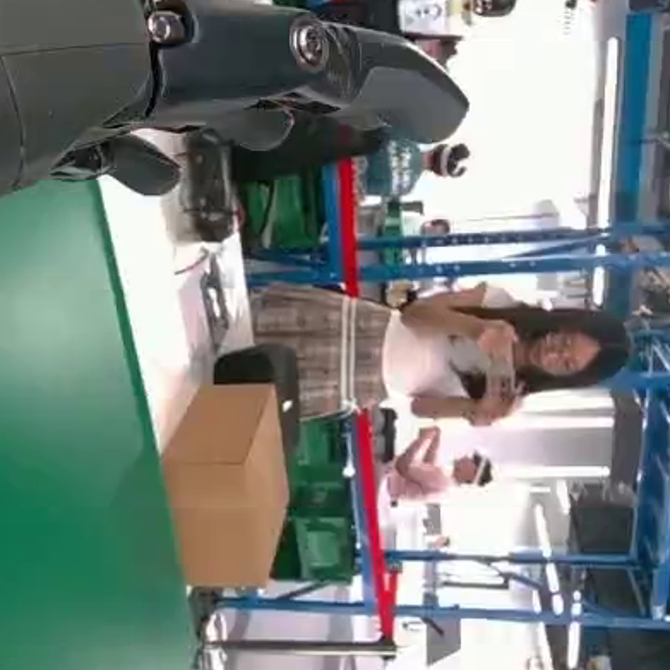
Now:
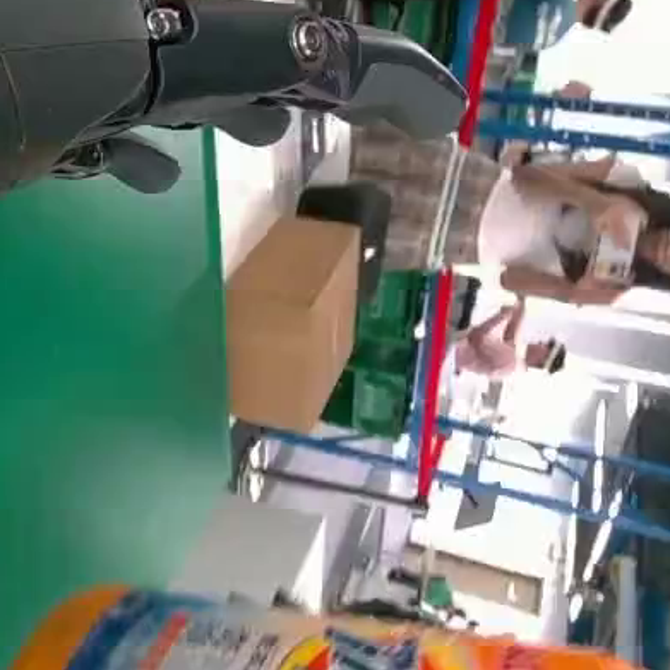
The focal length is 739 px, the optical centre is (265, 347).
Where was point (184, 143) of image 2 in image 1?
[105, 337]
